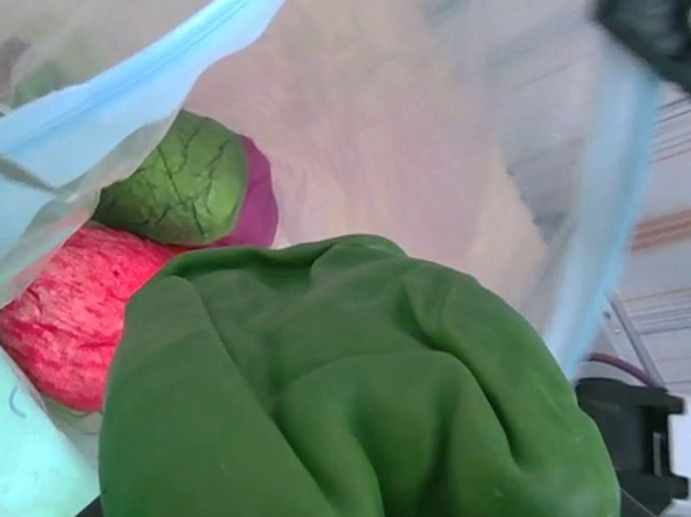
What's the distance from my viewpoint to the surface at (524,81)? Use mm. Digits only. 633
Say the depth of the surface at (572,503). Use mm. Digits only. 69
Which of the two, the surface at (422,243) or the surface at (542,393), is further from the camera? surface at (422,243)
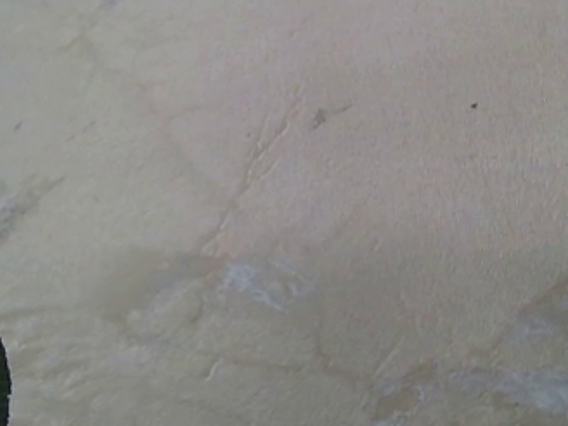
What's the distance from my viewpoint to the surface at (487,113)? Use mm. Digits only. 196
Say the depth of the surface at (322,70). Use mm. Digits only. 215
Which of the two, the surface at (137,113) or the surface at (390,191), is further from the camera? surface at (137,113)
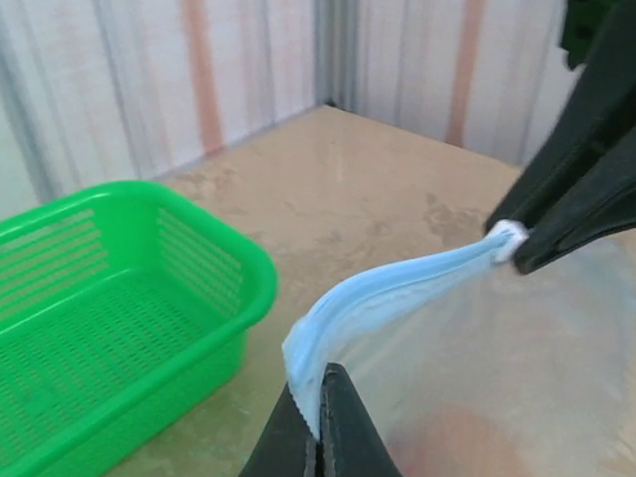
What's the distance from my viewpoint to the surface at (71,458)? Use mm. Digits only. 318
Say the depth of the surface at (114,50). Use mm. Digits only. 627
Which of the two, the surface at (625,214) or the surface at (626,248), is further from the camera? surface at (626,248)
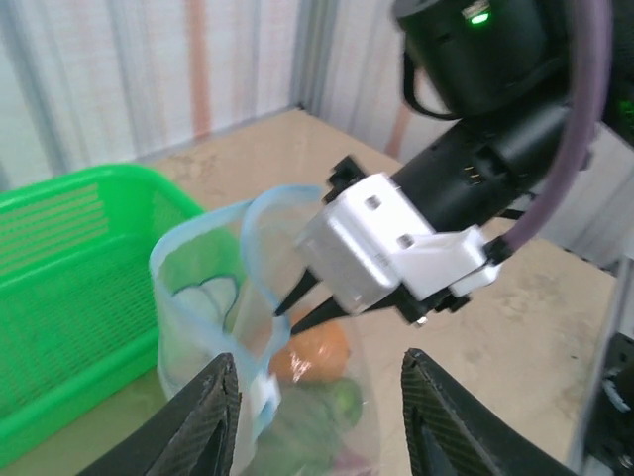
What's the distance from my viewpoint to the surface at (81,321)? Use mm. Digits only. 421
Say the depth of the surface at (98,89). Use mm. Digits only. 578
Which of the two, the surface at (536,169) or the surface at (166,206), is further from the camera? surface at (166,206)
